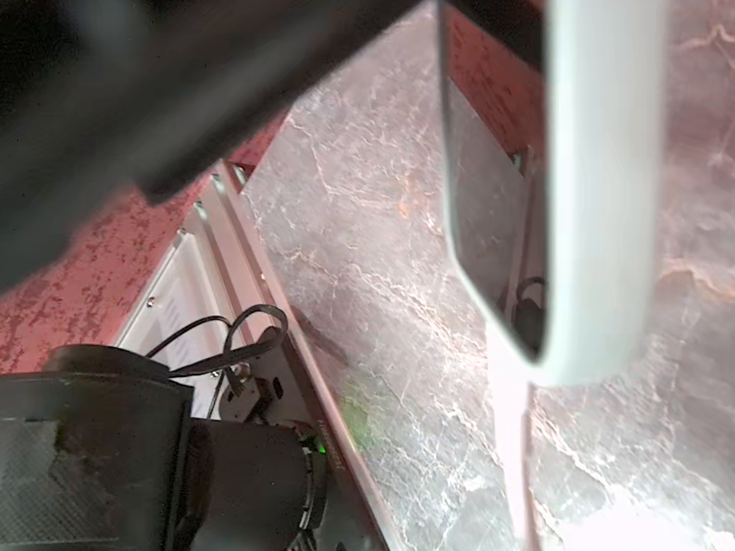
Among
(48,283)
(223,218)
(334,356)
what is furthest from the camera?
(48,283)

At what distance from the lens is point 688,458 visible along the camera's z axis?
0.515 ft

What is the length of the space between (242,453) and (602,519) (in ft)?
0.54

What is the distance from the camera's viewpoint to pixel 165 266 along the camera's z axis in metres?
0.55

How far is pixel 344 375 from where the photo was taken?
0.31 metres

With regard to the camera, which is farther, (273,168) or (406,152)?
(273,168)

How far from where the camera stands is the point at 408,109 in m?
0.34

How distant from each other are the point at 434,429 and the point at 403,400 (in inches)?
1.04

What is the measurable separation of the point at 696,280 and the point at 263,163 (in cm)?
36.4

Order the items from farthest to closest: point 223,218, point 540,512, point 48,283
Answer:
point 48,283
point 223,218
point 540,512

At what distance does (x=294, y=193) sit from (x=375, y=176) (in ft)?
0.29

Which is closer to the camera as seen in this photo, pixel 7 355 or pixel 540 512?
pixel 540 512

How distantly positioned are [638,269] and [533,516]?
0.578 ft

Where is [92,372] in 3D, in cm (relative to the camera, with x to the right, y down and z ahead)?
(-9.7, 3.4, 22.6)

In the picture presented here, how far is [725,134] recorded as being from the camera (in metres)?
0.17

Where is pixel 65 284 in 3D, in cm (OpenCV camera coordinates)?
(-25.8, 0.9, 55.2)

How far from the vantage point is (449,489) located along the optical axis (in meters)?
0.23

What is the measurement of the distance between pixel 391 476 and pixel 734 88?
0.722ft

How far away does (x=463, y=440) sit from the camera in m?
0.23

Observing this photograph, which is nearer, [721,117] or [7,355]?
[721,117]

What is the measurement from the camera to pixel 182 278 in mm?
520

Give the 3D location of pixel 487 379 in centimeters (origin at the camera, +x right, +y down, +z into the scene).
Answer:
(5.5, 4.4, 23.1)

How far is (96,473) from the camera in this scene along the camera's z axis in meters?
0.21
